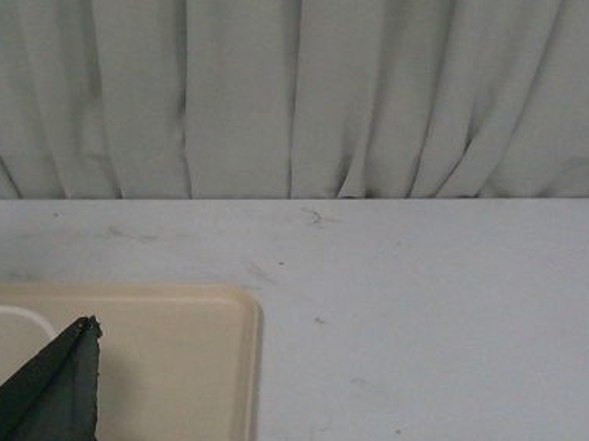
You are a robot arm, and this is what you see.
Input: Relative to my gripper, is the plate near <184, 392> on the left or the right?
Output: left
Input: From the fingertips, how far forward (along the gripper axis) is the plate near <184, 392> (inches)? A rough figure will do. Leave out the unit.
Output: 9
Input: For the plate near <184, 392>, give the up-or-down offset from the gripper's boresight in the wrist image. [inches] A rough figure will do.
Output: down by 10
